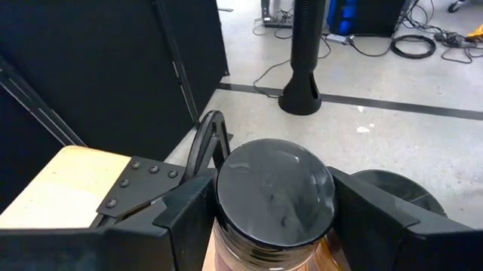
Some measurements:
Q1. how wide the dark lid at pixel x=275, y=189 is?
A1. 4.2 cm.

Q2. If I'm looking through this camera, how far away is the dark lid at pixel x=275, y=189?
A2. 8.9 cm.

